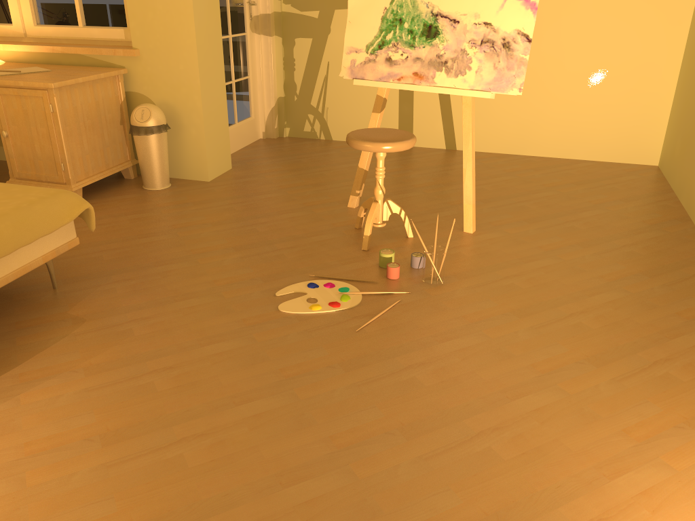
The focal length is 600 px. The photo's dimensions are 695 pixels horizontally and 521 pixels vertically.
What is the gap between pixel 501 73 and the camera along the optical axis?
9.77 feet

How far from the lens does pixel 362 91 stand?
4948 mm

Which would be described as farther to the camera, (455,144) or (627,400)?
(455,144)

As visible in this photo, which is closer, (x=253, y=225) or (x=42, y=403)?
(x=42, y=403)

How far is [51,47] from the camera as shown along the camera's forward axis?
3.96 meters

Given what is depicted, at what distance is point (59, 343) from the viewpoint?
2.24 metres

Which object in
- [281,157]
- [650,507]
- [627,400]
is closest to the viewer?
[650,507]

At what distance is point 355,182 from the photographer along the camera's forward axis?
3.58 metres

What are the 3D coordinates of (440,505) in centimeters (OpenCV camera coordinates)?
(24, 63, 156)

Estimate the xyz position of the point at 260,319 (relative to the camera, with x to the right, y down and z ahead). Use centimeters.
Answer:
(-35, 24, 241)

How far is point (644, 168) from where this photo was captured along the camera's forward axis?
14.6 ft

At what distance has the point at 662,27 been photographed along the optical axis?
4.17 m

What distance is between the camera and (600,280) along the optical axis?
9.05ft

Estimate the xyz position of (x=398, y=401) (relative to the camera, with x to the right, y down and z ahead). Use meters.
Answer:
(0.16, 0.46, 1.94)

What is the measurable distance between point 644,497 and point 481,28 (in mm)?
2275

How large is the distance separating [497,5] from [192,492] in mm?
2566

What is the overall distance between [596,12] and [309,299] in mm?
3187

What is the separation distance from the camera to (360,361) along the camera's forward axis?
7.05 feet

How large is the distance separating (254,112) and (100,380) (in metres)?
3.44

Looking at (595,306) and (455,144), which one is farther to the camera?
(455,144)

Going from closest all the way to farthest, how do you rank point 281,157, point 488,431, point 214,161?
point 488,431 < point 214,161 < point 281,157

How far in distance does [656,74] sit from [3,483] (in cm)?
454

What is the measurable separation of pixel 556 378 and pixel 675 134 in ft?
9.37
